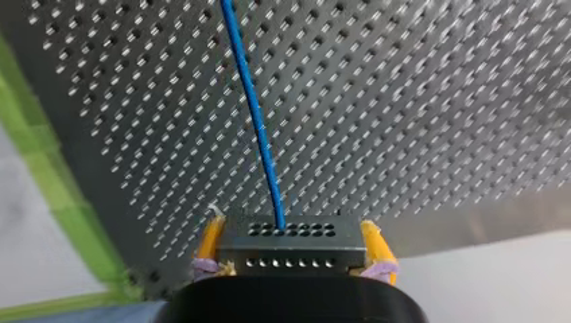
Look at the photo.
The estimated depth of point [404, 287] from the camera is 49.0 centimetres.
Depth-wise, of point [442, 248] and point [108, 46], the nearer is point [108, 46].
The image puts point [388, 96] at a depth of 35.2 centimetres.
The z-distance from the camera to point [76, 31] is 32.1 centimetres.
The z-distance from the camera to point [482, 92] is 35.0 centimetres.
Going straight from point [108, 46] to point [442, 248] covers 38.6 centimetres.
